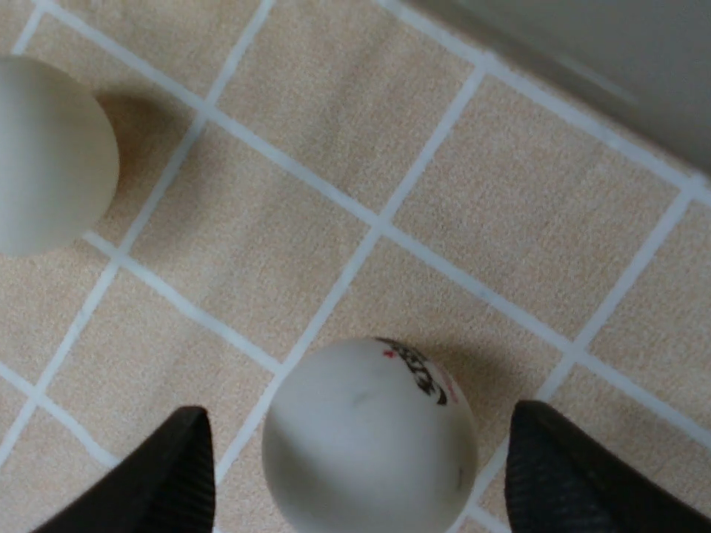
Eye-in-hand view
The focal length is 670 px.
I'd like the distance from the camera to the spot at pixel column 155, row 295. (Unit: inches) It's about 6 inches away.
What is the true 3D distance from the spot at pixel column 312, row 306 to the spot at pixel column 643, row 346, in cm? Best guess: 7 centimeters.
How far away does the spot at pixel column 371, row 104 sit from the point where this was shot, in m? About 0.15 meters.
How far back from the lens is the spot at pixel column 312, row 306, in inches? It's 6 inches away.
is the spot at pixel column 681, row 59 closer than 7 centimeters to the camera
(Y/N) N.
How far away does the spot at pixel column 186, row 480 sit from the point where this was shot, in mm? Roughly 98 millimeters from the viewpoint.
